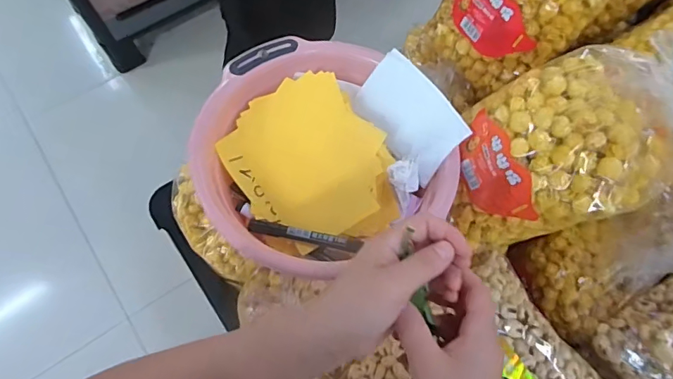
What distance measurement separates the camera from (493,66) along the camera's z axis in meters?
0.589

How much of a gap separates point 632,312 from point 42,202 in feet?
7.766

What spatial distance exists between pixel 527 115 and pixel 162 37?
1.549m

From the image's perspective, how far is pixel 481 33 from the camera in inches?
22.53

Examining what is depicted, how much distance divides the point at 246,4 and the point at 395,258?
2.474 ft

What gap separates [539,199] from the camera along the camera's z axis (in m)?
0.464

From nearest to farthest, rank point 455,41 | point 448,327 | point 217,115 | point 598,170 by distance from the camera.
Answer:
point 448,327 → point 598,170 → point 217,115 → point 455,41

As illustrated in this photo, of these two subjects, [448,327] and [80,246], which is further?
[80,246]

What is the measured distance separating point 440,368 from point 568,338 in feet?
1.178

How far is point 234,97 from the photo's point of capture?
21.24 inches

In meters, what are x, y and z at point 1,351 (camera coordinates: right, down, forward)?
(-1.500, 0.722, 2.106)

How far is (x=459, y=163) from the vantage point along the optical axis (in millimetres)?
504

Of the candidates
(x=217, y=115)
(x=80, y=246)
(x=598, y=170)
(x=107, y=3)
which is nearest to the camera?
(x=598, y=170)

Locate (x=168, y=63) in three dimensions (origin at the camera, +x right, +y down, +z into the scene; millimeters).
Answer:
(-637, -477, 1788)

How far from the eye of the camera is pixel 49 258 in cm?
226.2

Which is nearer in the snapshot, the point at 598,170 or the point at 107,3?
the point at 598,170

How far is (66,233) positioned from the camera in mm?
2293

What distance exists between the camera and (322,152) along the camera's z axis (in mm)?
543

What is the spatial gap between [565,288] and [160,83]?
5.467 feet

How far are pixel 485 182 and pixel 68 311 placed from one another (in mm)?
2392

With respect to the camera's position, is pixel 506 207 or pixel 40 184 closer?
pixel 506 207

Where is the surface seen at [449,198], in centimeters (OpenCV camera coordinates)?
(11.9, 0.9, 49.6)

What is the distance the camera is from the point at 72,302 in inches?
90.74
